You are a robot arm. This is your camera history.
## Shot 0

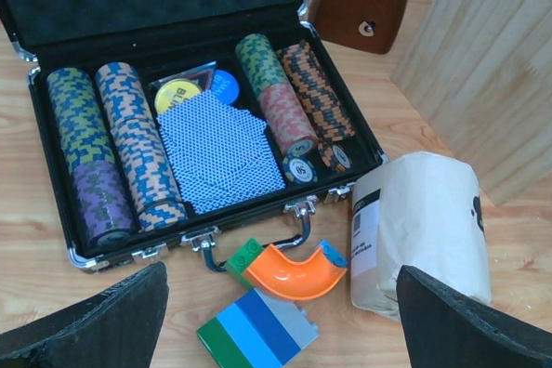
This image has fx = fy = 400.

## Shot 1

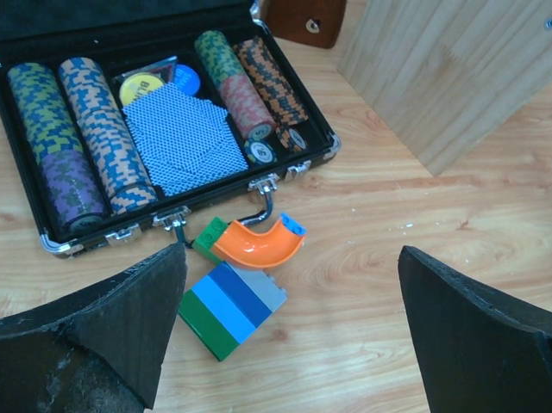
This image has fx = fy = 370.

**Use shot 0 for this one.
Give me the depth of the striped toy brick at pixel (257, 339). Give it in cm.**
31.9

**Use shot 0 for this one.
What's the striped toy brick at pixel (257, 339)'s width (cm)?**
7.6

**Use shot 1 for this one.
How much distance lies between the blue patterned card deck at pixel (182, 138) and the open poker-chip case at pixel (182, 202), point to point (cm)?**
7.6

